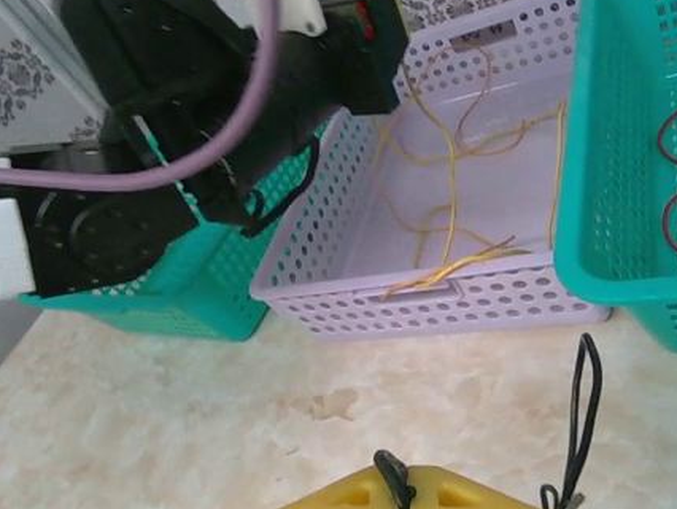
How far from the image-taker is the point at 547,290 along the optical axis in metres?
0.371

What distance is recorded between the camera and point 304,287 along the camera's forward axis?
1.448 ft

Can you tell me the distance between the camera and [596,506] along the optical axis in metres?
0.317

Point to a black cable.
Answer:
(582, 415)

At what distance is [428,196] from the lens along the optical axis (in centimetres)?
57.3

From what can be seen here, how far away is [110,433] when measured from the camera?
583 millimetres

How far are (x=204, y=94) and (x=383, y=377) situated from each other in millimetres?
244

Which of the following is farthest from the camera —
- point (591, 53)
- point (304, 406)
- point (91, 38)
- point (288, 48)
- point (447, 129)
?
point (447, 129)

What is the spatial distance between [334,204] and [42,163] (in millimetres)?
283

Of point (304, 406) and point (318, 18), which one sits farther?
point (304, 406)

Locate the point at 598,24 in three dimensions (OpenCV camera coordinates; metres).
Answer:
(0.191, -0.169, 0.442)

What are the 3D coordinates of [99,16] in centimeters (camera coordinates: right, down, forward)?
(-9.9, -9.9, 27.3)

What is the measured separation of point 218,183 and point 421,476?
0.268 m

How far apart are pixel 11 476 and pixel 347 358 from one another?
0.362 meters

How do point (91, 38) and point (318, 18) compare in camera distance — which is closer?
point (91, 38)

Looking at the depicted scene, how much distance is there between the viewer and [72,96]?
0.951 m

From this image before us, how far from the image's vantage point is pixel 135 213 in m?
0.309

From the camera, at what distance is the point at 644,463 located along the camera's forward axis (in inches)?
12.55
